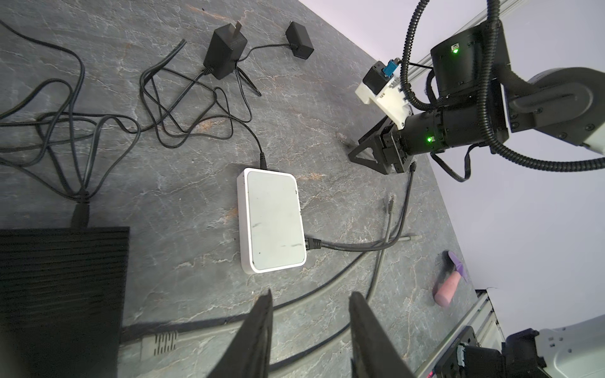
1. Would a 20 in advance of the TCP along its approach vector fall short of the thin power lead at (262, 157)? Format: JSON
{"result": false}
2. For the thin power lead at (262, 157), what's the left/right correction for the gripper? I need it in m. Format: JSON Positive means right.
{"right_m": -0.054}
